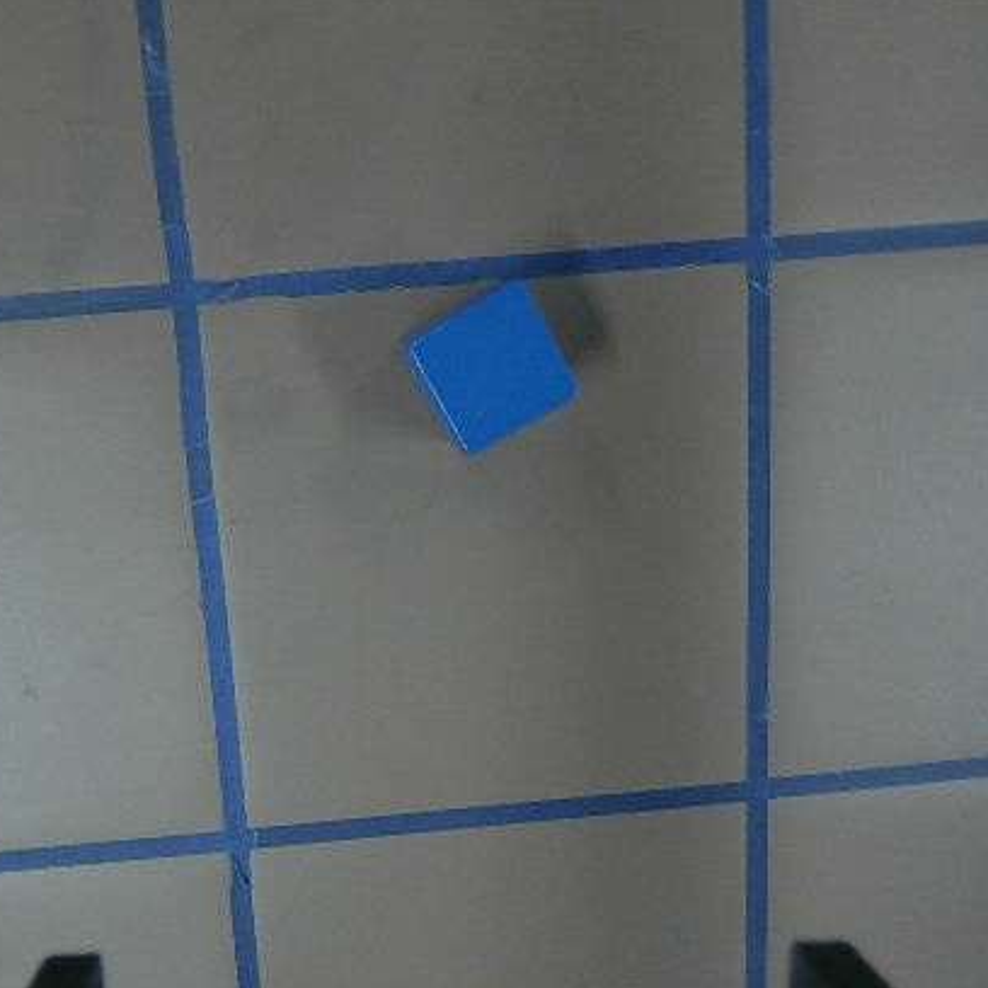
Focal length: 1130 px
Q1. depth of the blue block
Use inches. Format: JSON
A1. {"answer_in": 16.6}

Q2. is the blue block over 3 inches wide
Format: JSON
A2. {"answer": false}

